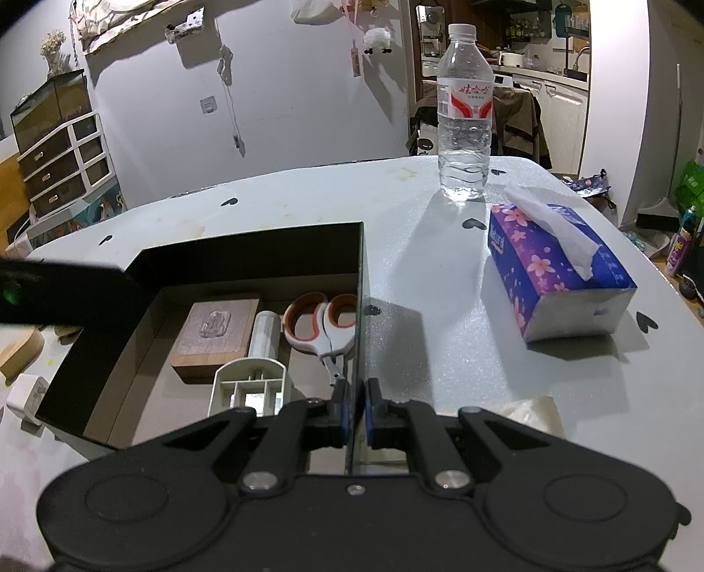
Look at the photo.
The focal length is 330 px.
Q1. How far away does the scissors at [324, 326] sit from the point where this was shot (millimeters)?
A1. 236 mm

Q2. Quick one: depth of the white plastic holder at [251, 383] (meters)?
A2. 0.187 m

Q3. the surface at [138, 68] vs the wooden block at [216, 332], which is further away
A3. The surface at [138, 68]

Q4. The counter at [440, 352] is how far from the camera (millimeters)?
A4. 220 mm

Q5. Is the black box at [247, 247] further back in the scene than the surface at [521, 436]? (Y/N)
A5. Y

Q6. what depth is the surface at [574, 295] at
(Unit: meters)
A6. 0.179 m

